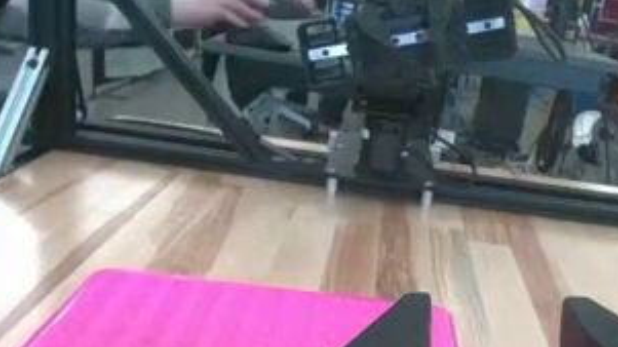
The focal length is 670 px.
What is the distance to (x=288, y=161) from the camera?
0.774 metres

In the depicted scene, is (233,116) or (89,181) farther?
(233,116)

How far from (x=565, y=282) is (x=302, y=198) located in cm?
28.7

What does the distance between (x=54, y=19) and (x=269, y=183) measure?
27.5 centimetres

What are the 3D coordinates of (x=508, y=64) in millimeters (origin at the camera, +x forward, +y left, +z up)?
(1238, -380, 208)

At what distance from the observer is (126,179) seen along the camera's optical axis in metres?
0.724

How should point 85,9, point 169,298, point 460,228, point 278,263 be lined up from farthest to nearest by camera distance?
point 85,9 → point 460,228 → point 278,263 → point 169,298

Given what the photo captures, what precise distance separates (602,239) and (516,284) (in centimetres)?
19.0

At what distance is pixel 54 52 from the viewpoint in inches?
30.11

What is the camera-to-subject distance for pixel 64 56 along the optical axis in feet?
2.525

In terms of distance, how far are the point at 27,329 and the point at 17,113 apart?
33.8cm

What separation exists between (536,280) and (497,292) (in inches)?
2.12

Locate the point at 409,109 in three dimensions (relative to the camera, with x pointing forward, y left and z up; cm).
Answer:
(74.1, -11.4, 7.1)

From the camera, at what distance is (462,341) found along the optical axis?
467 millimetres

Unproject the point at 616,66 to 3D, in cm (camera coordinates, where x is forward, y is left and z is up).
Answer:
(125.3, -61.1, 21.5)

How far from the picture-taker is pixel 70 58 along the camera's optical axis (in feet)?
2.539

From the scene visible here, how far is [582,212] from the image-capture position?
2.436 feet

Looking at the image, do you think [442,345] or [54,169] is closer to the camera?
[442,345]

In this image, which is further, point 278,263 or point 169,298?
point 278,263

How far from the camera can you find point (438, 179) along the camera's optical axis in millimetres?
766

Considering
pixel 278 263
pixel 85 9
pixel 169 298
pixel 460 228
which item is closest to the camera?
pixel 169 298

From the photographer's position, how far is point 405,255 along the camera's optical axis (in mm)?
603

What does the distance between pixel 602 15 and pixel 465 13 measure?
4.530 meters
